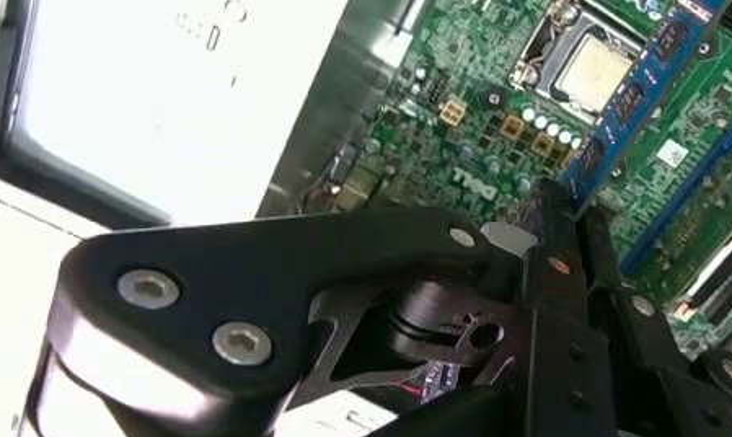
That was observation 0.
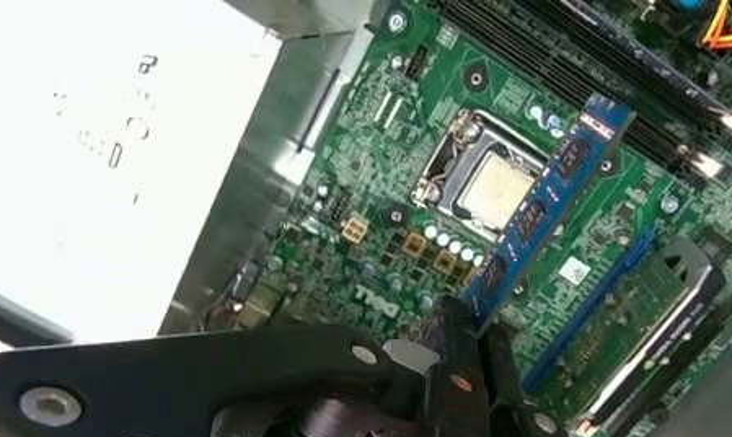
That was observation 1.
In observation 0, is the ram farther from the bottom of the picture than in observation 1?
yes
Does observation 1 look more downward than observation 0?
no
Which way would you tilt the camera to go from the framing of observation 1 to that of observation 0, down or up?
down
